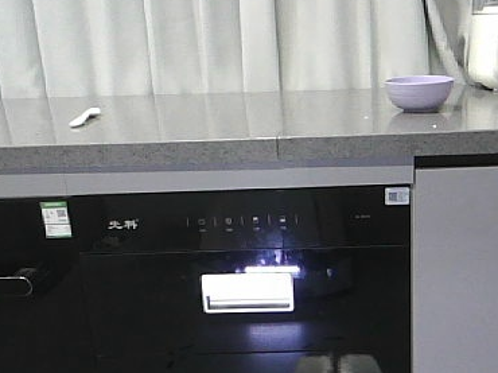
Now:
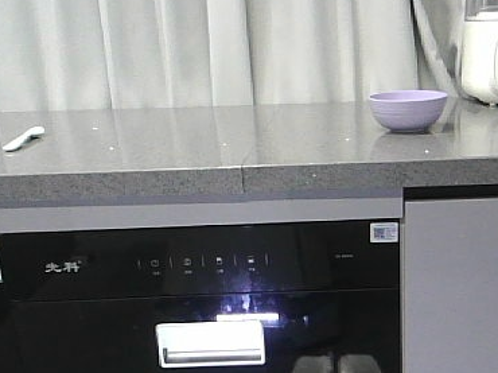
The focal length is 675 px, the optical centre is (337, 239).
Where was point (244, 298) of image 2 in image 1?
[276, 252]
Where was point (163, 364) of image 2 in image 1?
[206, 309]
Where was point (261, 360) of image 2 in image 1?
[290, 307]
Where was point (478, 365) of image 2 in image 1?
[478, 313]
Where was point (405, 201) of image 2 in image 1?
[416, 168]
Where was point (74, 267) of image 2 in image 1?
[133, 224]
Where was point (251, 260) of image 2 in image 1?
[282, 220]
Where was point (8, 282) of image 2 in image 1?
[77, 237]
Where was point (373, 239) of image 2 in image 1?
[387, 201]
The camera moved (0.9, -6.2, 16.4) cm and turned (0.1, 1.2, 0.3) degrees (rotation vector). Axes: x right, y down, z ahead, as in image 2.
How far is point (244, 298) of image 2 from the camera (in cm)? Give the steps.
Same point in image 1: (276, 252)
Lens distortion: small
Corrected for the turn = (276, 252) rotated by (-0.1, -1.2, -0.3) degrees = (262, 254)
Shift in y = 254 − 298 = -44 px
Pixels from centre = 254 − 239 = 15 px
Depth = (focal length × move down − pixels from centre × move ahead) ÷ shift = (675 × (-6.2) − 15 × 16.4) ÷ (-44) = (-4185 − 246) ÷ (-44) = -4431 ÷ (-44) = 100.7 cm
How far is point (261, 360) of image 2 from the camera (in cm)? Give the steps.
Same point in image 1: (290, 307)
Lens distortion: small
Corrected for the turn = (290, 307) rotated by (-0.1, -1.2, -0.3) degrees = (276, 309)
Shift in y = 309 − 360 = -51 px
Pixels from centre = 309 − 239 = 70 px
Depth = (focal length × move down − pixels from centre × move ahead) ÷ shift = (675 × (-6.2) − 70 × 16.4) ÷ (-51) = (-4185 − 1148) ÷ (-51) = -5333 ÷ (-51) = 104.6 cm
